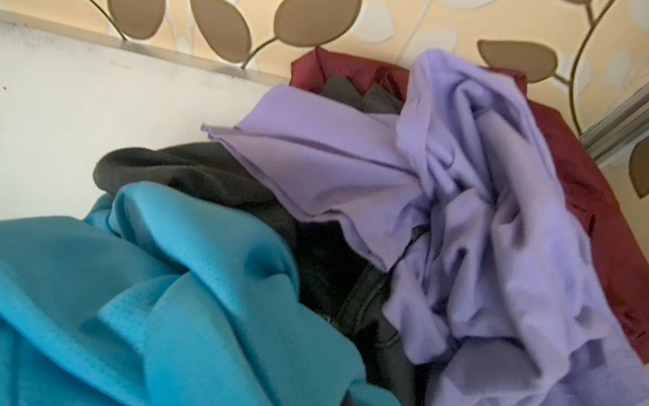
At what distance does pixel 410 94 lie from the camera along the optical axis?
0.683 feet

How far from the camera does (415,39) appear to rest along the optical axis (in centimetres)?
44.3

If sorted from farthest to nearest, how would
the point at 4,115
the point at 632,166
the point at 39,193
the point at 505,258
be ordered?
1. the point at 632,166
2. the point at 4,115
3. the point at 39,193
4. the point at 505,258

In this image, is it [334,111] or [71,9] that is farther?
[71,9]

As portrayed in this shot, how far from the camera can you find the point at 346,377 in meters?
0.10

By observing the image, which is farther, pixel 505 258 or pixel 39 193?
pixel 39 193

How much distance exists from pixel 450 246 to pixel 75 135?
0.40m

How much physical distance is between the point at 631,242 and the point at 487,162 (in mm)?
275

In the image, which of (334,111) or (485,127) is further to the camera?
(334,111)

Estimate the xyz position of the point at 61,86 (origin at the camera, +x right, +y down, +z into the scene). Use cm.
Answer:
(-30.8, -12.8, 41.4)

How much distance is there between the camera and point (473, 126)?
0.674ft

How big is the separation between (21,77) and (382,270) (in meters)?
0.46

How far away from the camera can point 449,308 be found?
0.646ft

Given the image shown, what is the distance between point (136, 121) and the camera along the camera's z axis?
0.42 meters

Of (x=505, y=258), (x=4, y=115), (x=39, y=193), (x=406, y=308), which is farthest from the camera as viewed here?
(x=4, y=115)

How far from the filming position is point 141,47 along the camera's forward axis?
0.47m

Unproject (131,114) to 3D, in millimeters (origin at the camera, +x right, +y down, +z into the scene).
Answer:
(-226, -97, 418)

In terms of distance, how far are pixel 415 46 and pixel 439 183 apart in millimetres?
299

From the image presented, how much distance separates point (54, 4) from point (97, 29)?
0.05 meters

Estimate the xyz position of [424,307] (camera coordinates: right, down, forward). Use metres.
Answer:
(0.053, 0.052, 0.199)

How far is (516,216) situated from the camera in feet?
0.60

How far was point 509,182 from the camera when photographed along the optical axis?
0.19 meters

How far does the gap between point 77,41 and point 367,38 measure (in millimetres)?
365
